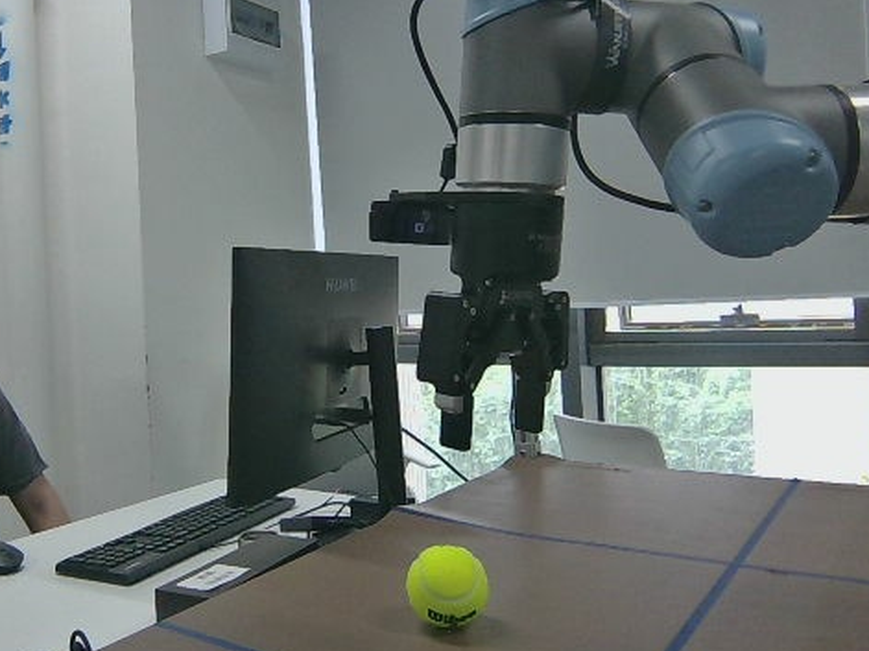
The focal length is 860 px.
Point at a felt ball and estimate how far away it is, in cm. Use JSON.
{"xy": [445, 578], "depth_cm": 70.8}
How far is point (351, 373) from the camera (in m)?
1.272
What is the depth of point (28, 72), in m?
2.476
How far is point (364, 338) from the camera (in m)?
1.311
